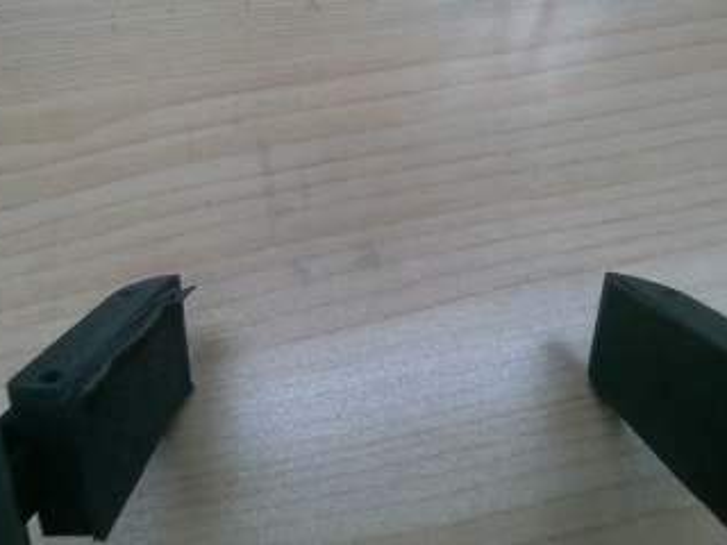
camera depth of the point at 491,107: 0.145 meters
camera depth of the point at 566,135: 0.142 meters
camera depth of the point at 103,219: 0.124 meters
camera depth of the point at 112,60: 0.149 meters
